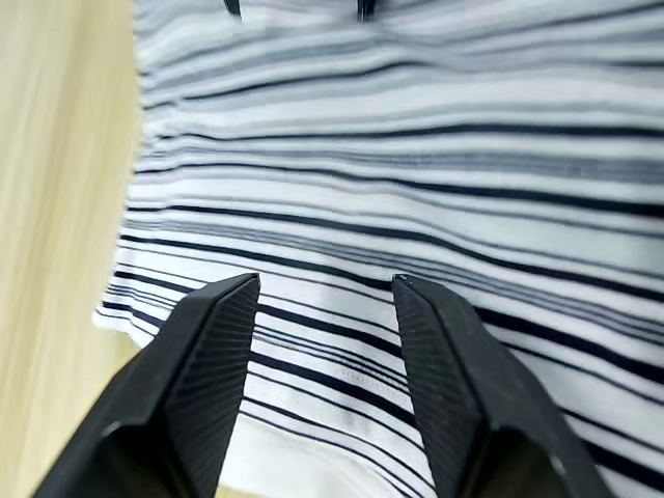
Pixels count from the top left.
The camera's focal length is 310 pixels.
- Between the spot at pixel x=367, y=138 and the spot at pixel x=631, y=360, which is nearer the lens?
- the spot at pixel x=631, y=360
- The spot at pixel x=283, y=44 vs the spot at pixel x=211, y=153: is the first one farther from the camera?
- no
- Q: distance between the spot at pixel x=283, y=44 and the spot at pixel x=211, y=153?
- 66 millimeters
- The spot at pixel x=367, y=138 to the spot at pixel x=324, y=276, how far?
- 59 millimeters
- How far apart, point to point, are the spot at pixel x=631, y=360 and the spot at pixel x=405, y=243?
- 69 millimeters
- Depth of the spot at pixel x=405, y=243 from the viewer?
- 115 millimeters
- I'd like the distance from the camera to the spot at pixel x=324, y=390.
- 121 millimeters
